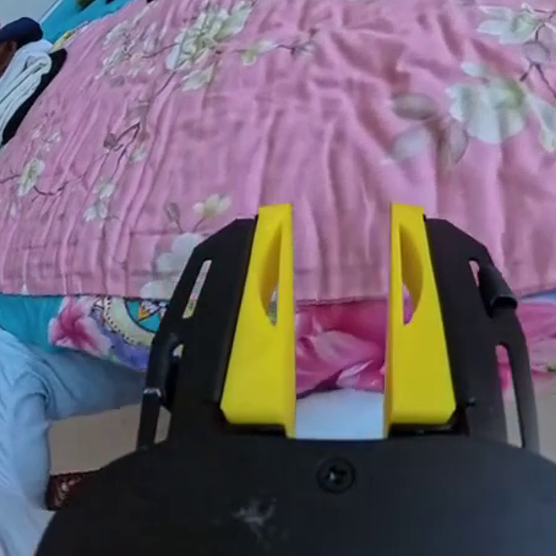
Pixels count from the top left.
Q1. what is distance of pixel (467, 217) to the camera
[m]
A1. roughly 0.214 m

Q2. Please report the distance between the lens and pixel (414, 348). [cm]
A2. roughly 7.1 cm

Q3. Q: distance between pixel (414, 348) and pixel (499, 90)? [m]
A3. roughly 0.277 m

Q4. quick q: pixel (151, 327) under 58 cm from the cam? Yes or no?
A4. yes

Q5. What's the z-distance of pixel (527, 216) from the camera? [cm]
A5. roughly 19.2 cm

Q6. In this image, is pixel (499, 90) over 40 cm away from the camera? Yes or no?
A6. no

